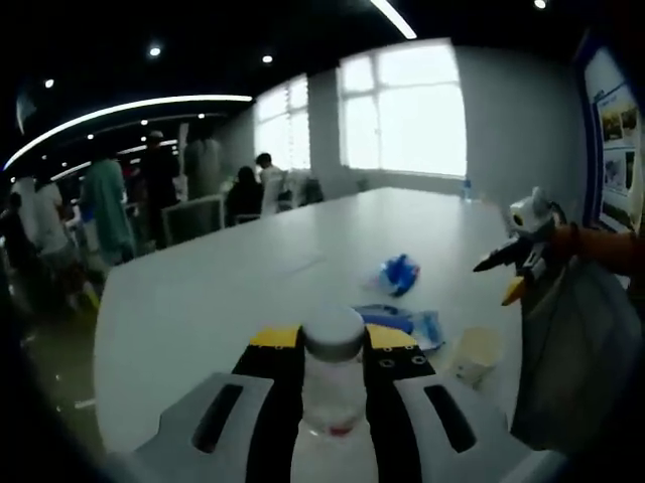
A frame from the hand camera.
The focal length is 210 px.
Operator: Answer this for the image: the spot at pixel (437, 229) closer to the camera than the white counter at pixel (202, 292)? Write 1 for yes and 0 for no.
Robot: 0
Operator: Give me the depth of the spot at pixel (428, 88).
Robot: 185.4 cm
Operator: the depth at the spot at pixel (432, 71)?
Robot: 172.6 cm
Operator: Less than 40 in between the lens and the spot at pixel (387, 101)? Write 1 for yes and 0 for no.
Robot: 0
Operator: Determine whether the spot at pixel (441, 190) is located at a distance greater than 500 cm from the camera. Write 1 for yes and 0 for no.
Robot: 0
